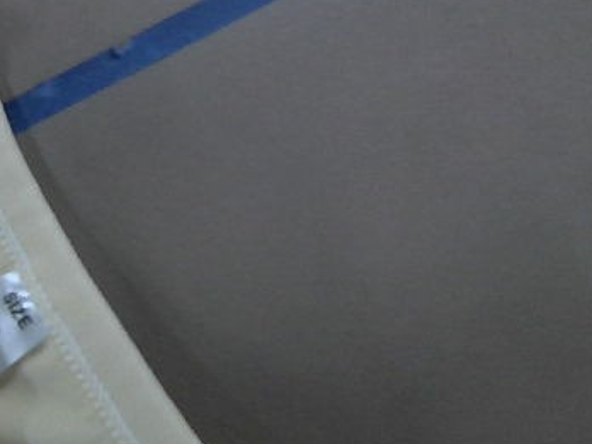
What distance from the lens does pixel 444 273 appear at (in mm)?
193

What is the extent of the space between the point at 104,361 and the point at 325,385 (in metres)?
0.052

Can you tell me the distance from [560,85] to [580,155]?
0.058 ft

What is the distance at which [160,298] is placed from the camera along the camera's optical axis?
0.195 m

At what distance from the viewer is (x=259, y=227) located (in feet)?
0.646

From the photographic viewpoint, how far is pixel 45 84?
0.210m

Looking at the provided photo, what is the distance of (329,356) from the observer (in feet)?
0.627

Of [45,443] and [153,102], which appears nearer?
[45,443]

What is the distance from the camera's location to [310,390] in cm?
18.9

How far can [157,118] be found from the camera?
204mm

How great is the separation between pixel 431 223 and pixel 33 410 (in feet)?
0.346

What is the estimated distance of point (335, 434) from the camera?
187 millimetres

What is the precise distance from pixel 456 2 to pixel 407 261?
0.219 ft

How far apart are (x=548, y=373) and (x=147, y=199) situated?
104 mm

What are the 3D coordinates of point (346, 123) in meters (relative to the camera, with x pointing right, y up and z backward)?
(0.013, 0.025, -0.200)

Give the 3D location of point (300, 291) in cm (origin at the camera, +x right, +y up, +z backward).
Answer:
(0.1, -1.7, -19.4)

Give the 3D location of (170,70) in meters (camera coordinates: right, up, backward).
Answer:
(-0.033, 0.040, -0.207)

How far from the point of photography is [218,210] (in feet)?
0.648

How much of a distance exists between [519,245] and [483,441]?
0.150 ft
